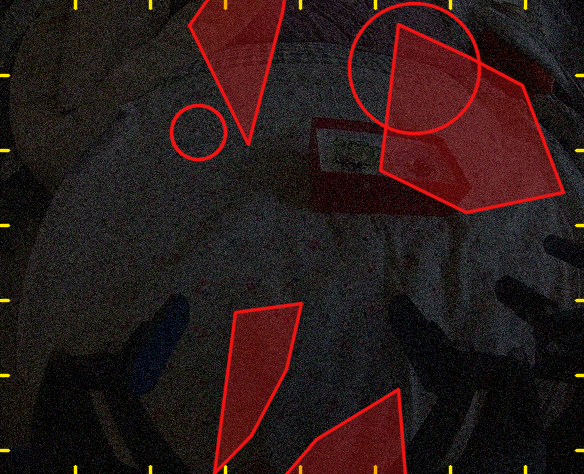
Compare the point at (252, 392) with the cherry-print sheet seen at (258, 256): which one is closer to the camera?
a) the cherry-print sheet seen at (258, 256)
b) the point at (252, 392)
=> b
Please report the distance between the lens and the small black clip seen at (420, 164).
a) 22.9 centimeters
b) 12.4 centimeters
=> a
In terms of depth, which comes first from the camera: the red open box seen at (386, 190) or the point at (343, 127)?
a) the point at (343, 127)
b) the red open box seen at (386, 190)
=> b
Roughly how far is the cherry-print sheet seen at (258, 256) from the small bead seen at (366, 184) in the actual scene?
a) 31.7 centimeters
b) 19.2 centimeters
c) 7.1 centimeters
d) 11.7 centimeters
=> d
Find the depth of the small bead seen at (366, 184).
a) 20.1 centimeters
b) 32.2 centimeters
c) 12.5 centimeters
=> a
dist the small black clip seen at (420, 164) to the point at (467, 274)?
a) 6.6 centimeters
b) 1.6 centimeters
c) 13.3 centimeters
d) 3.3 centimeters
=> c
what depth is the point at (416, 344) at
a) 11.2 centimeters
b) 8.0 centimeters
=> b
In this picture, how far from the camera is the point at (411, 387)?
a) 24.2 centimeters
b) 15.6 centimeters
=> b
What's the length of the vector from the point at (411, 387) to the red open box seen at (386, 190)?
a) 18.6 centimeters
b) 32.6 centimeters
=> a
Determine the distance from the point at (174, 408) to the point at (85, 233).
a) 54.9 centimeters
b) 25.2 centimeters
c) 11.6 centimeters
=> b
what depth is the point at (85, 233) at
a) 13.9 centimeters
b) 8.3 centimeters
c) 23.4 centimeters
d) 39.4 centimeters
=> c
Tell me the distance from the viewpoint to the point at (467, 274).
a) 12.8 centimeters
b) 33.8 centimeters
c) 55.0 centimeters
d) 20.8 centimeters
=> d
